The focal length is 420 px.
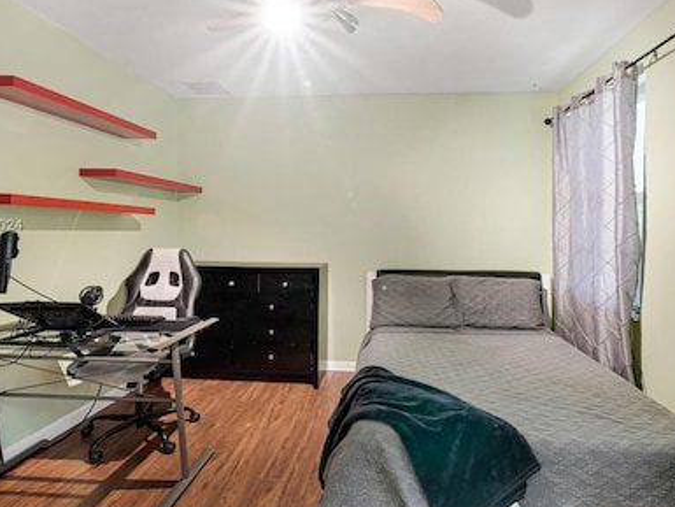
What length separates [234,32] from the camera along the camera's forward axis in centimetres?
257

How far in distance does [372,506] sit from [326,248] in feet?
8.17

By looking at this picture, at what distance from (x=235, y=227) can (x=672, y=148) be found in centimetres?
330

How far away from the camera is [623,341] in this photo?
7.52 feet

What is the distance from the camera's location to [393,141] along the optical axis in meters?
3.68

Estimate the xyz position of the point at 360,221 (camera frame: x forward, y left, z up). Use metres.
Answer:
(3.77, -0.22, 0.30)

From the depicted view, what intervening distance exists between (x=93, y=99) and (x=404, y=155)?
7.85ft

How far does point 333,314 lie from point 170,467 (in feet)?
5.92

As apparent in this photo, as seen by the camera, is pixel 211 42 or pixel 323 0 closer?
pixel 323 0

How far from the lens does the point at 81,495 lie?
2.16 m

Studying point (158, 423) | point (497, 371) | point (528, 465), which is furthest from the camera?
point (158, 423)

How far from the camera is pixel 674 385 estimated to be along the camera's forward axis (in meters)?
2.09

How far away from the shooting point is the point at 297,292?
3.48 meters

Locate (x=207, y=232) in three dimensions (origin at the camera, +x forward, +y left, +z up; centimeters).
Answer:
(403, 120, 22)

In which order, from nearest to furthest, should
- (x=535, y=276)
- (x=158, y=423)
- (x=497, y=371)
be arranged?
(x=497, y=371)
(x=158, y=423)
(x=535, y=276)

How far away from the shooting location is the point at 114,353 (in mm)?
1883

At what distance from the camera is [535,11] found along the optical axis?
217 centimetres

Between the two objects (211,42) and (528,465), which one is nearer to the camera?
(528,465)

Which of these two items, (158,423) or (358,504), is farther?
(158,423)

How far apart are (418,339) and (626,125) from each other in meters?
1.79

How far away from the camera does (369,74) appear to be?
3.18 m

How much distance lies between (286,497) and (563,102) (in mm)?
3377

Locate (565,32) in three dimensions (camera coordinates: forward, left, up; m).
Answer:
(2.40, -1.39, 1.35)
